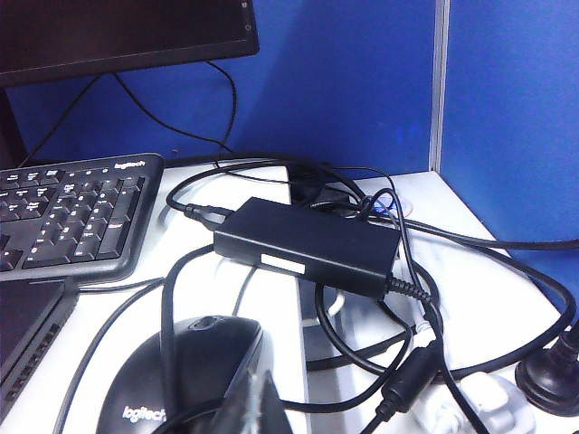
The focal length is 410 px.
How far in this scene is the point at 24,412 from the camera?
0.717 feet

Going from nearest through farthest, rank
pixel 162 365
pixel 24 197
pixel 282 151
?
1. pixel 162 365
2. pixel 24 197
3. pixel 282 151

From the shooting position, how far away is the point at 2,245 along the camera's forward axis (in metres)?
0.338

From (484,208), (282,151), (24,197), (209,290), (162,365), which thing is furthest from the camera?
(282,151)

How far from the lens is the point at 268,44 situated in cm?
47.9

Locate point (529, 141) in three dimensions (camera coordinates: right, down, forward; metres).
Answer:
(0.200, -0.063, 0.352)

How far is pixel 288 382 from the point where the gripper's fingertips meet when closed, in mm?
137

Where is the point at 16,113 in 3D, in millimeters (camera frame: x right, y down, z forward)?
(-331, -122, 491)

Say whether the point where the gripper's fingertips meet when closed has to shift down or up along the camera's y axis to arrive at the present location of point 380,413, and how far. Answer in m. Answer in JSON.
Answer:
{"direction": "down", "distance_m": 0.068}

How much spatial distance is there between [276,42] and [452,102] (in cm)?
22.1

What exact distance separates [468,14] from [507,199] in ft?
0.648

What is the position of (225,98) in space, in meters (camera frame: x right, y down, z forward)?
(-0.085, -0.145, 0.506)

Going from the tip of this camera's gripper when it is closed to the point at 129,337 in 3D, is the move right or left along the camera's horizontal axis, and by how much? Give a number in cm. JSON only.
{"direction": "left", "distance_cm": 9.6}

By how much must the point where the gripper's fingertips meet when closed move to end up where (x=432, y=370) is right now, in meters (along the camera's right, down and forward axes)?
(0.088, 0.052, 0.142)

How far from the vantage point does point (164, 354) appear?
0.632 feet

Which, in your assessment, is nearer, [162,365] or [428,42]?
[162,365]

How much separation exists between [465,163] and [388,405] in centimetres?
34.4

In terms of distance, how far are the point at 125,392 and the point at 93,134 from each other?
1.353 feet

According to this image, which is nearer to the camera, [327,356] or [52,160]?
[327,356]

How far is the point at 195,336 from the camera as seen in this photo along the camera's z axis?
0.701 feet

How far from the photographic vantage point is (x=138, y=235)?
344 millimetres

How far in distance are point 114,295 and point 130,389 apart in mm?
127

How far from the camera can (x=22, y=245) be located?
1.100ft

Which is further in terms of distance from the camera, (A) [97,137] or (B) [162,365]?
(A) [97,137]

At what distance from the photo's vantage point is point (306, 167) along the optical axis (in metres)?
0.525

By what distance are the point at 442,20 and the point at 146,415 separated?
1.628ft

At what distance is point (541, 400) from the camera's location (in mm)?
230
